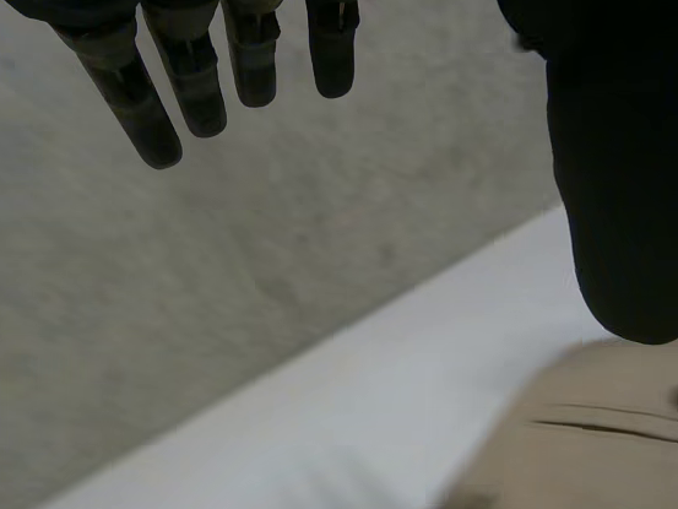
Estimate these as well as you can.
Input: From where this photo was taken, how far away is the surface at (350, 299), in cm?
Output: 73 cm
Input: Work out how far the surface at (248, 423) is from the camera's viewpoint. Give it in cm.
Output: 55 cm
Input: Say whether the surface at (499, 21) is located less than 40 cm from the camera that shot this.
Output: no
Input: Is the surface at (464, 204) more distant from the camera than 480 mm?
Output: yes
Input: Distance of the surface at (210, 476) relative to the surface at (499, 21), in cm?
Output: 82 cm
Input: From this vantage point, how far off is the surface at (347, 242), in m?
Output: 0.73 m
